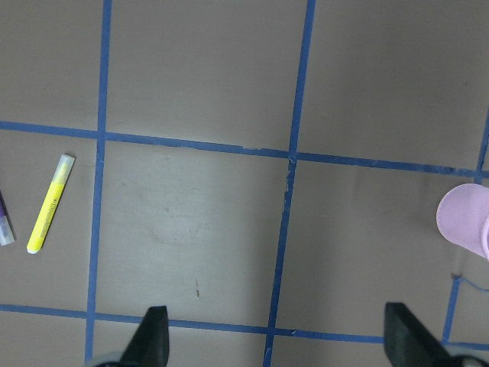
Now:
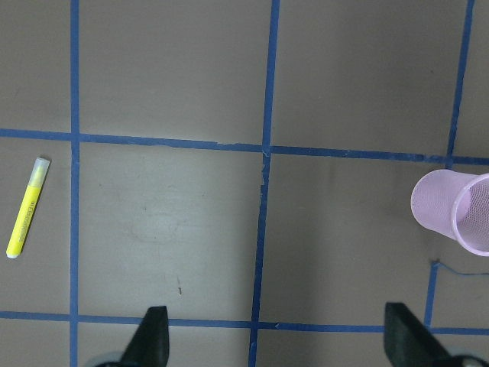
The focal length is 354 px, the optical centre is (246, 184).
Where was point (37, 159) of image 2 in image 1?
[62, 156]
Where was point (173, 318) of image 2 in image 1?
[189, 320]
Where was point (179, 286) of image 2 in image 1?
[197, 289]
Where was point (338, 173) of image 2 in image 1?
[364, 182]
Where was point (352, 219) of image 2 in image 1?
[376, 229]
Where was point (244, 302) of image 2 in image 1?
[261, 308]
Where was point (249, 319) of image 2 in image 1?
[265, 325]
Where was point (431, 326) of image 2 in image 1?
[449, 340]
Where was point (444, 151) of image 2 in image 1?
[473, 165]
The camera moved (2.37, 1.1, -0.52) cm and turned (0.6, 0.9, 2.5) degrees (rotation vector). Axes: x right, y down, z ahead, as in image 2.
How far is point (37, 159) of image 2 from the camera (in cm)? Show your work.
Same point in image 1: (62, 156)
Lens distortion: small
Without the rotation = (62, 156) rotated by (-0.6, -0.9, -2.5) degrees = (54, 168)
Parallax in x = 54 - 37 = 17 px
Pixels from centre = 54 - 246 = -192 px
Depth = (focal length * move right - pixels from centre * move ahead) / parallax = (354 * 2.37 - (-192) * (-0.52)) / 17 = (838.98 - 99.84) / 17 = 739.14 / 17 = 43.5 cm
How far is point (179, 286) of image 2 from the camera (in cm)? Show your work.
Same point in image 1: (197, 289)
Lens distortion: small
Without the rotation = (197, 289) rotated by (-0.6, -0.9, -2.5) degrees = (196, 295)
Parallax in x = 196 - 179 = 17 px
Pixels from centre = 196 - 246 = -50 px
Depth = (focal length * move right - pixels from centre * move ahead) / parallax = (354 * 2.37 - (-50) * (-0.52)) / 17 = (838.98 - 26) / 17 = 812.98 / 17 = 47.8 cm
